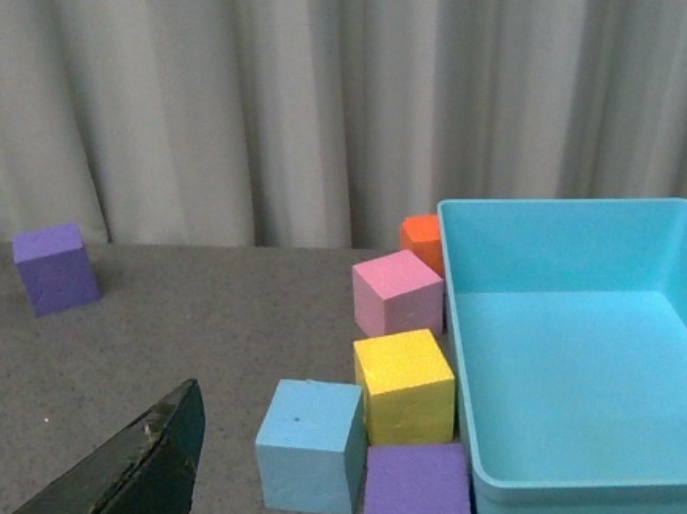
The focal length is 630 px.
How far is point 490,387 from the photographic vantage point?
500mm

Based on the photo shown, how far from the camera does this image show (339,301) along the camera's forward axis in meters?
0.624

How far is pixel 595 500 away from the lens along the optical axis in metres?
0.304

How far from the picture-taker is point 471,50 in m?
0.647

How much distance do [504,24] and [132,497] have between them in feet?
2.133

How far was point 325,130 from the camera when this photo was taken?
659mm

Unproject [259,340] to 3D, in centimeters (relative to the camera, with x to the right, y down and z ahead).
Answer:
(-7.5, 7.6, 57.5)

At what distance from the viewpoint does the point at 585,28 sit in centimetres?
58.1

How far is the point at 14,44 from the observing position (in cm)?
62.4

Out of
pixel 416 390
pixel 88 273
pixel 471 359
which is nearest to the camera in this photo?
pixel 416 390

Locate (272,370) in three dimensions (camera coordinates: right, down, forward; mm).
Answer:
(-60, 97, 540)

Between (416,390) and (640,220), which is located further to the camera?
(640,220)

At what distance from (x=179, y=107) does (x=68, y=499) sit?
2.000 feet

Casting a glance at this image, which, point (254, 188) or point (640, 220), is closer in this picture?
point (640, 220)

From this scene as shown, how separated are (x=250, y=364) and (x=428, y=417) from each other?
17.8 centimetres

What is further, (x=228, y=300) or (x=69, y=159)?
(x=69, y=159)

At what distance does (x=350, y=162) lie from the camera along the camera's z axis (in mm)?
708

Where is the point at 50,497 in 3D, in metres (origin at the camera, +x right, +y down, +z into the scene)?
(-0.034, 0.028, 0.075)

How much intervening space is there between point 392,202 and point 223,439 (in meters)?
0.361

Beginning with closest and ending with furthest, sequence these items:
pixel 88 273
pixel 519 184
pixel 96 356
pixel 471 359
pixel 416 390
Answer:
pixel 416 390, pixel 471 359, pixel 96 356, pixel 88 273, pixel 519 184

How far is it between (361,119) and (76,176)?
319 mm

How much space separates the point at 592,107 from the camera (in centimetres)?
64.7

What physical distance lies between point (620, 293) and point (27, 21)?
635 millimetres
